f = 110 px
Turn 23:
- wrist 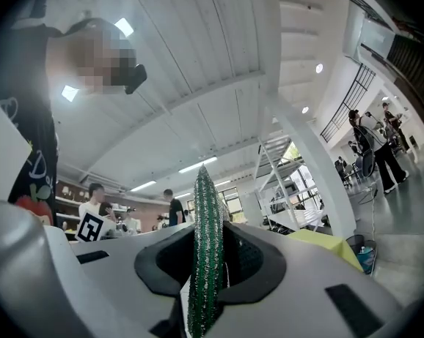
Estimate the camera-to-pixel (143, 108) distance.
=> Looks like 1.65m.
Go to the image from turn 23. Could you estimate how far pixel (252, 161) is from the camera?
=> The depth is 4.95m.
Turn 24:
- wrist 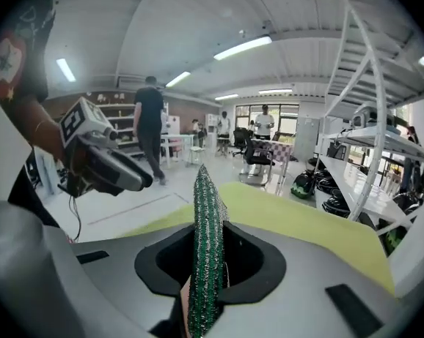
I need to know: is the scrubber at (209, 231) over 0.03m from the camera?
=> Yes.
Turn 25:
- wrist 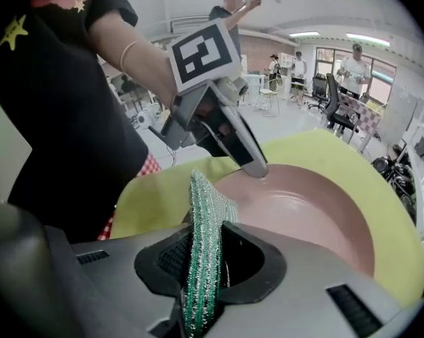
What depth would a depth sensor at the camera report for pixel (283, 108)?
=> It's about 2.41m away.
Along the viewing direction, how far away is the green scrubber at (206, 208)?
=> Estimated at 0.09m.
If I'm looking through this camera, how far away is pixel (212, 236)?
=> I'd say 0.08m.
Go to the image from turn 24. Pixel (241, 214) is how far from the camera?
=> Roughly 0.30m.
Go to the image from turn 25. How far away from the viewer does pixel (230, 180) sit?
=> Around 0.15m.
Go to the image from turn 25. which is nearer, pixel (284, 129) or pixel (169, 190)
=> It's pixel (169, 190).
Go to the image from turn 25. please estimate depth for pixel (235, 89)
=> That's 0.13m.
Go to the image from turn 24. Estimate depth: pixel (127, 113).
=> 3.06m from the camera.
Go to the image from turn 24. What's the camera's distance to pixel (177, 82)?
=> Looks like 3.60m.
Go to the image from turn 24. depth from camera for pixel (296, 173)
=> 2.63m, roughly.
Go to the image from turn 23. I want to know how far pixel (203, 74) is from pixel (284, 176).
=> Roughly 2.55m in a straight line.
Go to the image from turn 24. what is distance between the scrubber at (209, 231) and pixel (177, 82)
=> Roughly 5.15m.
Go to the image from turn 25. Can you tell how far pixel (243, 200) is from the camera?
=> I'd say 0.15m.
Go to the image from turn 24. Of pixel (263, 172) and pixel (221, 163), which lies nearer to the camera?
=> Pixel (263, 172) is in front.
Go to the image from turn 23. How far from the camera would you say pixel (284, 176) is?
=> 2.22m from the camera.
